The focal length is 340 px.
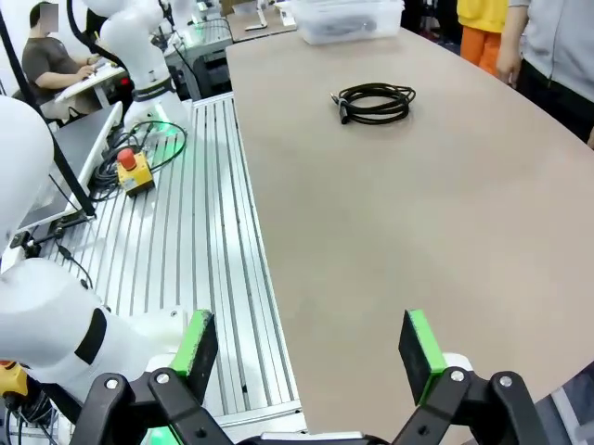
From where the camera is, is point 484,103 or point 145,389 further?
point 484,103

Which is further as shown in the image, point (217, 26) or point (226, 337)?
point (217, 26)

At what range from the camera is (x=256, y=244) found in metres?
0.584

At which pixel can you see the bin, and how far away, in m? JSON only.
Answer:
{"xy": [345, 19], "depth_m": 0.811}

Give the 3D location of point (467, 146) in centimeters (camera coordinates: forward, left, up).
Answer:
(46.3, -25.9, 12.9)

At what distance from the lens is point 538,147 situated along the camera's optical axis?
17.56 inches

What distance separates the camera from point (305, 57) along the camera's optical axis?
80.7 centimetres

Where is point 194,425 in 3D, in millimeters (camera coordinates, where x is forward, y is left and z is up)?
(78, 29, -53)

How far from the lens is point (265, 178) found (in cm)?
46.6

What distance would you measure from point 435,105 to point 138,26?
726 mm

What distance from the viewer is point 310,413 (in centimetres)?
25.0

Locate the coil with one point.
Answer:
(373, 101)

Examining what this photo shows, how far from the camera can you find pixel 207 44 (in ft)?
5.748

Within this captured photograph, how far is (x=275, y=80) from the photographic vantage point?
72.3 cm

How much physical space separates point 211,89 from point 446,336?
86.82 inches

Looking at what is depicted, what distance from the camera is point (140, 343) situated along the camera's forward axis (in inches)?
14.83

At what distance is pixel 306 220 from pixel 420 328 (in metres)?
0.283

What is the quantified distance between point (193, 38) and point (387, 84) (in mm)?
1674

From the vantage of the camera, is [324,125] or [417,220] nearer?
[417,220]
